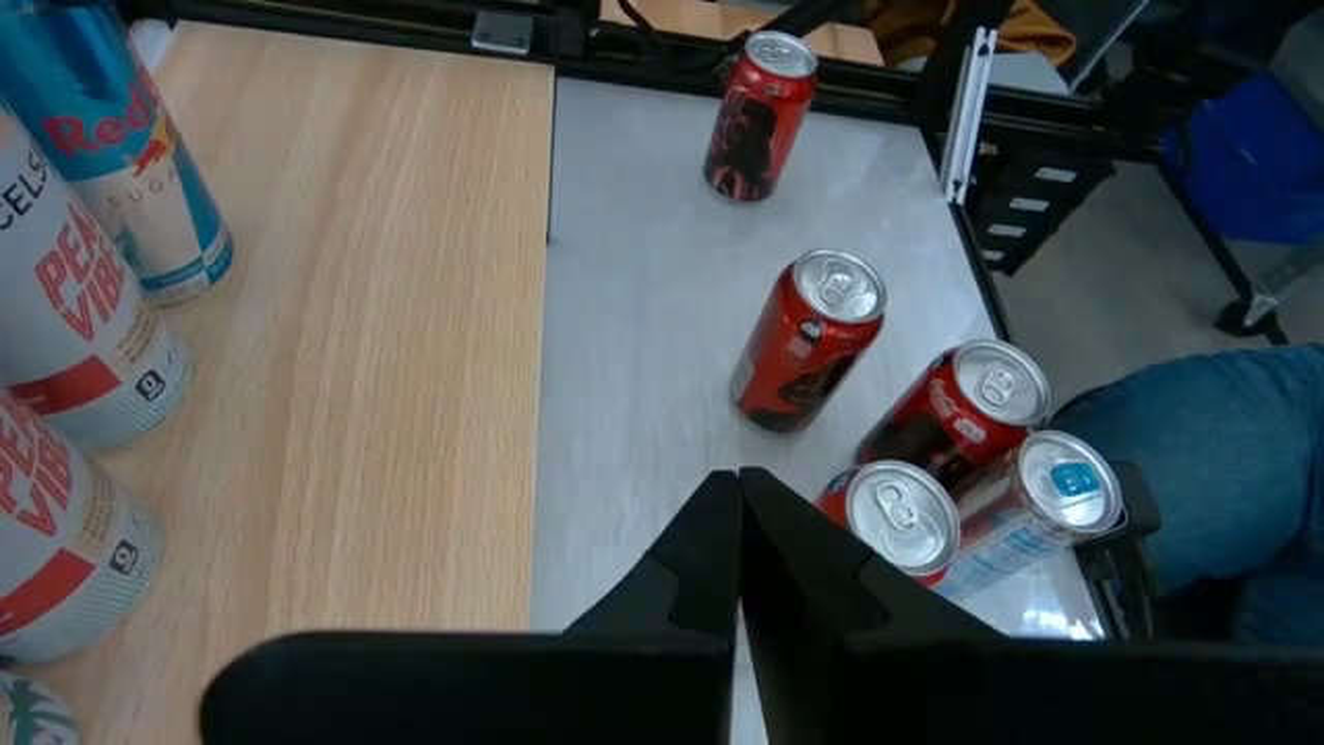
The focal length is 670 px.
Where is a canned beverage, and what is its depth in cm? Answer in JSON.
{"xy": [820, 321], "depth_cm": 36.0}
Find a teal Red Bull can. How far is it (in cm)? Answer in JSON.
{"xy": [79, 94], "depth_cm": 18.6}
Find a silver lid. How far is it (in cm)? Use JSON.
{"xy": [838, 282], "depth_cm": 37.3}
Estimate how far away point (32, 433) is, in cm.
15.9
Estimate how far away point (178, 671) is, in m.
0.195
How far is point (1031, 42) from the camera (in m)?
1.072
